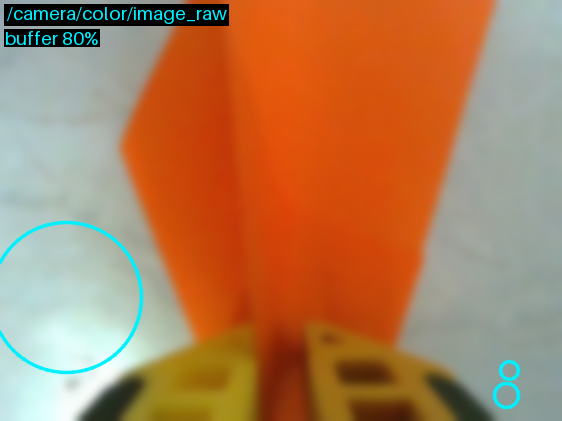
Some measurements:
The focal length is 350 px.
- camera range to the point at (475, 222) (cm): 10
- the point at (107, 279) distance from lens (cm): 10
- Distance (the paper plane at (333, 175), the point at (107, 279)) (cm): 7
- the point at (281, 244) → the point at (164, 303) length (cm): 4
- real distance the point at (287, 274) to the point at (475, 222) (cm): 6
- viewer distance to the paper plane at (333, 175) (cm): 10
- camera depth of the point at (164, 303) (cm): 10
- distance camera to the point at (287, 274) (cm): 10
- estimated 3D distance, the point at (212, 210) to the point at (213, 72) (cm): 4
